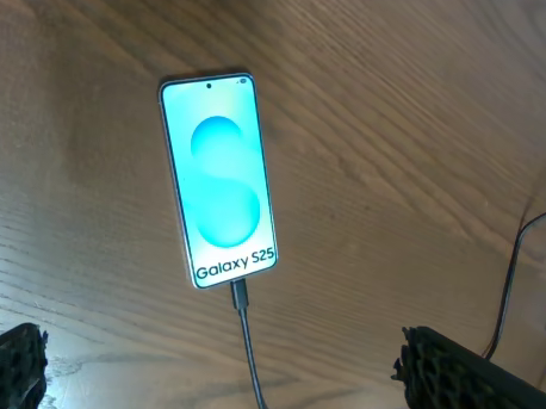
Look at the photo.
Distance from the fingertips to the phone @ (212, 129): 19.4 cm.
